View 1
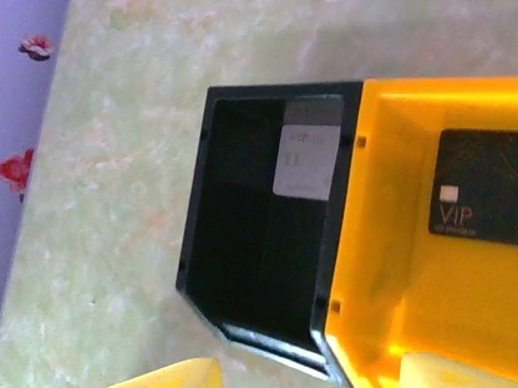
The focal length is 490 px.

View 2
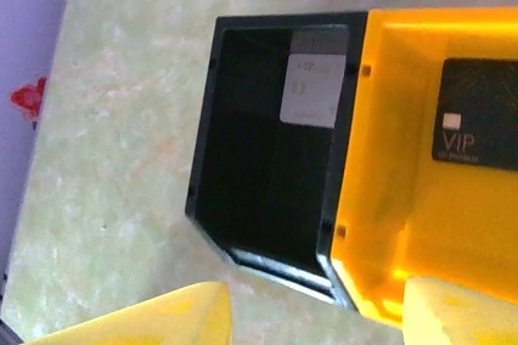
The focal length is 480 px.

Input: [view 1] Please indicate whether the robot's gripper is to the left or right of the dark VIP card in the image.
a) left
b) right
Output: a
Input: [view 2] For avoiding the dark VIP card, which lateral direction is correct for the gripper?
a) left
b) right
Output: a
